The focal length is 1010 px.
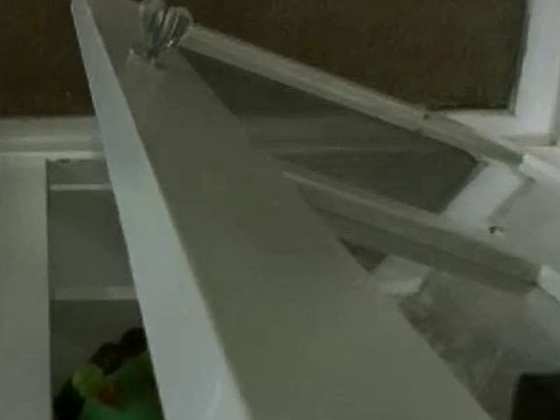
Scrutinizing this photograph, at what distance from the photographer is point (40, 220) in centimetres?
79.5

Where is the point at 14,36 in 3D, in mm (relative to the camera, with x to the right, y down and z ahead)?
(-277, -184, 1039)

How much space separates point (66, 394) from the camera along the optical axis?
711 mm

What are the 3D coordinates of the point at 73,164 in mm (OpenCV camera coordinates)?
(-206, -48, 1001)

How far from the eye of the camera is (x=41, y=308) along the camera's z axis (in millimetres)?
625

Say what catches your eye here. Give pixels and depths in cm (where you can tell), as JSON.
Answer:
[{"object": "clear knob", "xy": [161, 32]}, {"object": "divider post", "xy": [14, 354], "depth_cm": 55.4}]

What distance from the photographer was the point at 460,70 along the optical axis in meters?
1.16

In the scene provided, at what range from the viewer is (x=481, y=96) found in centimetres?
117.6

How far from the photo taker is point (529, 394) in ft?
0.54

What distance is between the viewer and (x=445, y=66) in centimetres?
115.7

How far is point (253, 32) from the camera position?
1.10 m
